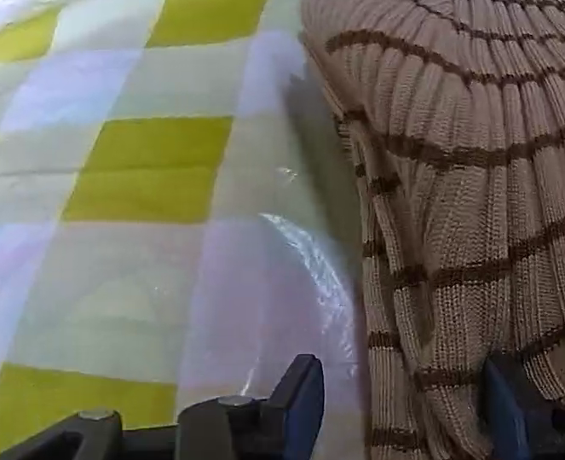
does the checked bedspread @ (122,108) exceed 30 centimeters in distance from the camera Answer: no
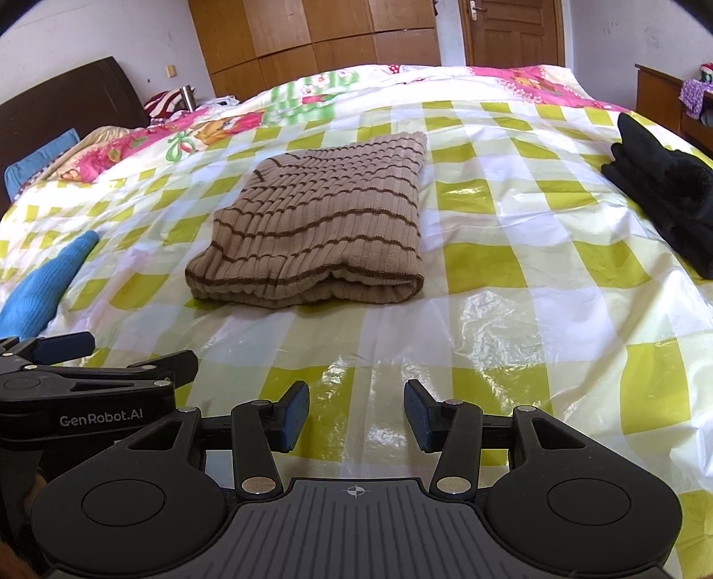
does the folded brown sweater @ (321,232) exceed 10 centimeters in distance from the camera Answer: yes
